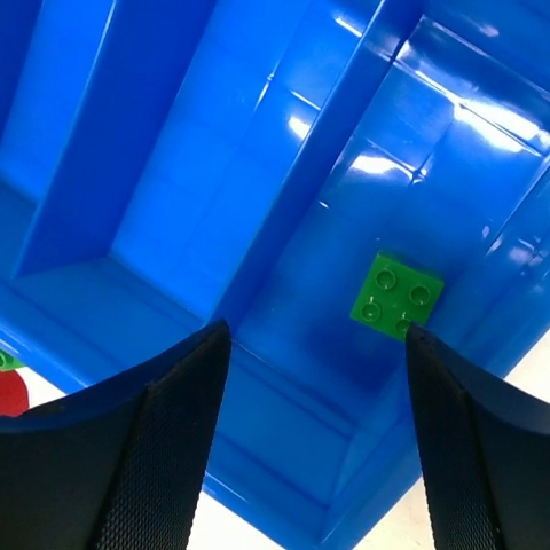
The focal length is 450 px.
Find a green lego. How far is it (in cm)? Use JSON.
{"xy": [399, 295], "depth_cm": 19.4}
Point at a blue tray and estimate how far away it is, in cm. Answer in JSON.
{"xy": [190, 163], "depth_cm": 21.9}
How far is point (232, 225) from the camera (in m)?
0.223
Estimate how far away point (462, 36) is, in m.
0.179
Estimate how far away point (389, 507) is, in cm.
15.1
